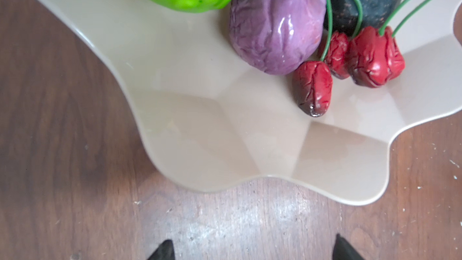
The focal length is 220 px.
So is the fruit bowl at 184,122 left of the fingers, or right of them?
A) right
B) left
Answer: B) left
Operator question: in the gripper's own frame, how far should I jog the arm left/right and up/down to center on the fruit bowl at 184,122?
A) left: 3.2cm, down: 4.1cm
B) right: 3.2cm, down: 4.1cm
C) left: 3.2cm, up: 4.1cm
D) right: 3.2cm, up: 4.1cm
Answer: C) left: 3.2cm, up: 4.1cm
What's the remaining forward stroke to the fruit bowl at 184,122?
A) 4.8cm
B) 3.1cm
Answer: B) 3.1cm
